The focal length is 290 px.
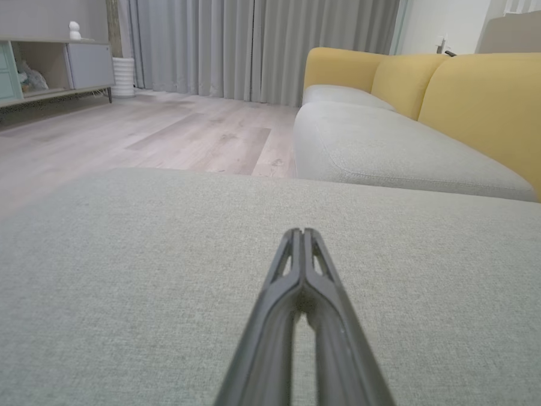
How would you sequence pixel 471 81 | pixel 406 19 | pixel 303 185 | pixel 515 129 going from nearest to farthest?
pixel 303 185
pixel 515 129
pixel 471 81
pixel 406 19

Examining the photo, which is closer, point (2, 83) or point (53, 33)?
point (2, 83)

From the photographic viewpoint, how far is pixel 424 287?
0.772ft

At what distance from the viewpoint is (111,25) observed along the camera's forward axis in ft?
9.388

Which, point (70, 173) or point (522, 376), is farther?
point (70, 173)

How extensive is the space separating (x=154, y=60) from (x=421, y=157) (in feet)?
11.987

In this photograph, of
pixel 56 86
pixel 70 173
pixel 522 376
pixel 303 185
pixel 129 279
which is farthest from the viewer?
pixel 56 86

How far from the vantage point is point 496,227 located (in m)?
0.337

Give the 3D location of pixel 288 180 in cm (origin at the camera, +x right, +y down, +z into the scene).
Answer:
(3.0, -3.6, 46.8)

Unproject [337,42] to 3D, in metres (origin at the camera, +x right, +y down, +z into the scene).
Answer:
(0.756, -1.803, 3.260)

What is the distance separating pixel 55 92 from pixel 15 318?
8.048ft

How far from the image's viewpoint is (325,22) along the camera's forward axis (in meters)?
3.202

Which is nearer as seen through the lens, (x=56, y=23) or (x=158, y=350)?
(x=158, y=350)

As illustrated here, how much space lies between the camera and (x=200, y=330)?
199 millimetres

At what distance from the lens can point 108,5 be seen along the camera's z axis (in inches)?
110.09

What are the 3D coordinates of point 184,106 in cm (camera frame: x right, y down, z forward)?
(-82.3, -94.0, 295.9)

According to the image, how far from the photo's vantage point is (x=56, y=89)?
7.263ft

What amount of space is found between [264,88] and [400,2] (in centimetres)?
172.9

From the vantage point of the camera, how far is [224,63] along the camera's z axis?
11.462 ft

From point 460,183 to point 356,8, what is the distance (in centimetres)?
325.3

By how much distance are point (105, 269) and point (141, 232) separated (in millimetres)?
56

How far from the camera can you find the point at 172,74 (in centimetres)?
359.1

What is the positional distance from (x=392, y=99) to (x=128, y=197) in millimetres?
2025
